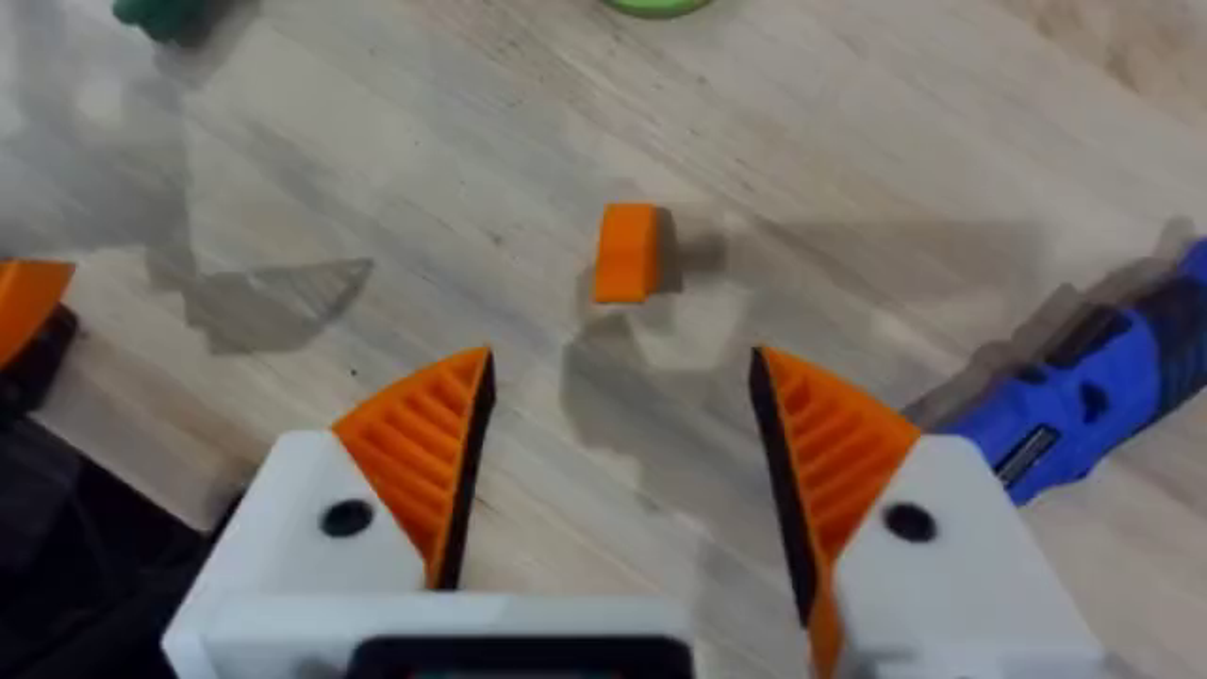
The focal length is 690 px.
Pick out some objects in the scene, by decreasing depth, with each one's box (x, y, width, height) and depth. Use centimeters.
- blue power tool: [941, 240, 266, 265], 29.0 cm
- orange block: [594, 204, 64, 100], 26.4 cm
- orange block: [0, 260, 75, 108], 20.9 cm
- orange block: [751, 347, 169, 332], 14.7 cm

